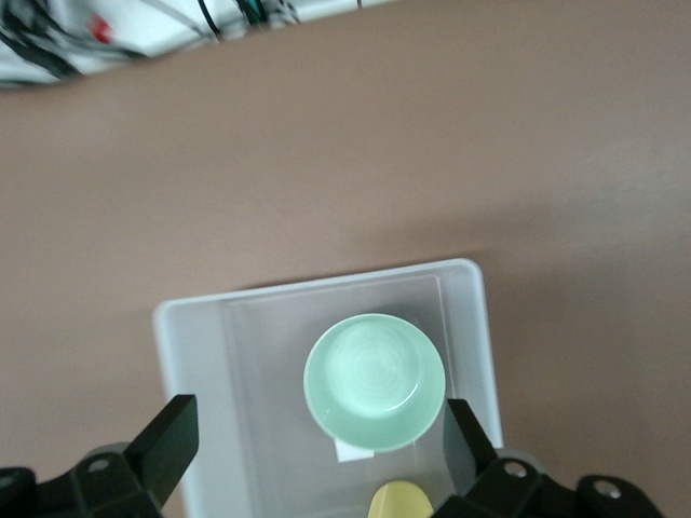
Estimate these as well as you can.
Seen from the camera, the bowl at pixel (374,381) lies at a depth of 15.8 inches.
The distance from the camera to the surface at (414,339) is 15.4 inches.
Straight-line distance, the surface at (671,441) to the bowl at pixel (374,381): 10.9 inches.
